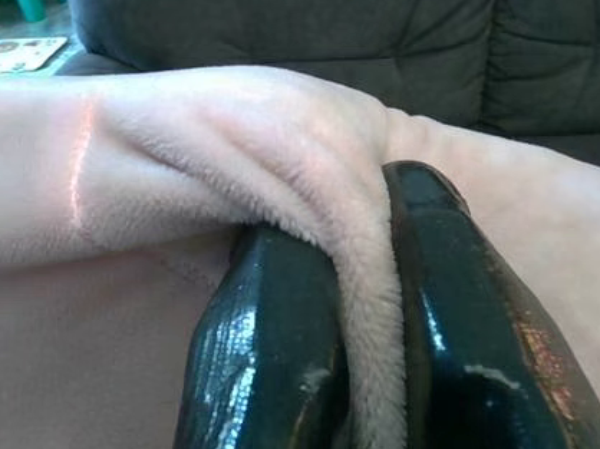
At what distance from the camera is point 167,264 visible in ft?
0.28

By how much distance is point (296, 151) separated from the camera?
0.07 meters

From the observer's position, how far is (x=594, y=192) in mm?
111

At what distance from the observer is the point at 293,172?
0.231 feet

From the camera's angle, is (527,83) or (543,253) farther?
(527,83)

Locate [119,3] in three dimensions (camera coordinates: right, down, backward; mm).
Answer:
(-289, -355, -894)

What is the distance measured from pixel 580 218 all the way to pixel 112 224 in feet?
0.26

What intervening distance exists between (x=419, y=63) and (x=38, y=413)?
923mm

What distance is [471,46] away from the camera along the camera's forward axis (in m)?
0.94

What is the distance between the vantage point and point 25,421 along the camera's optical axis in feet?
0.34

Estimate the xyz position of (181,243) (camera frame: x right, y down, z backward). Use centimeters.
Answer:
(-1.7, 0.3, -8.2)

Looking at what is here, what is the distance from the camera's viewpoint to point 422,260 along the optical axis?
0.06 metres

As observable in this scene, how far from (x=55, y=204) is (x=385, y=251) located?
47 mm

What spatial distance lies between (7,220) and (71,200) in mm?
12

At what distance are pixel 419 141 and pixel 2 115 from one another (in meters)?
0.08

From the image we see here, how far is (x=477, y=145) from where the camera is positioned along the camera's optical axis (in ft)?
0.41

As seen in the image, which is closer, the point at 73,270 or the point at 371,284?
the point at 371,284

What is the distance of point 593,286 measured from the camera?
0.09 metres

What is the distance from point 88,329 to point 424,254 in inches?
2.31

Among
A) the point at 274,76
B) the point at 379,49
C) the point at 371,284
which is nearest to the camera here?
the point at 371,284

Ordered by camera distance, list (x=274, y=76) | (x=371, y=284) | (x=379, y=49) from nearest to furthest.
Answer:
(x=371, y=284), (x=274, y=76), (x=379, y=49)

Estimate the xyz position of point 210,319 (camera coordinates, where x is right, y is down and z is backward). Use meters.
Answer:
(-0.010, 0.010, -0.062)
